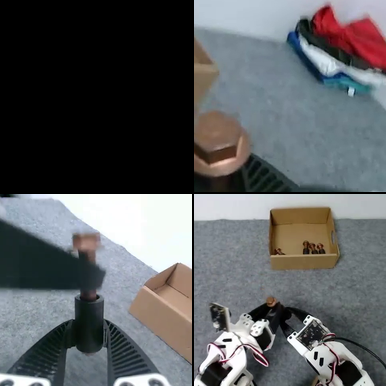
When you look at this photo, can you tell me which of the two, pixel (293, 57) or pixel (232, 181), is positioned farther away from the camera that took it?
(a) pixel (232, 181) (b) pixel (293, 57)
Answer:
b
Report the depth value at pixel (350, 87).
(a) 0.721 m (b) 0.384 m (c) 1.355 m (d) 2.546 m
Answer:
a
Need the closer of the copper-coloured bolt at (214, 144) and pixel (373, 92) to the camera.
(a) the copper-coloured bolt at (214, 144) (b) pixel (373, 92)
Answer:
a
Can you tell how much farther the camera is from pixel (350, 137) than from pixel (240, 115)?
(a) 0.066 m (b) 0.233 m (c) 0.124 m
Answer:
c
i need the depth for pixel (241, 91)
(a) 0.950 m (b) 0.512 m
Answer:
b
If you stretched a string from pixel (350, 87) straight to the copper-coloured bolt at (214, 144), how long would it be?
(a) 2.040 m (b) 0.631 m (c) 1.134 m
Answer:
b
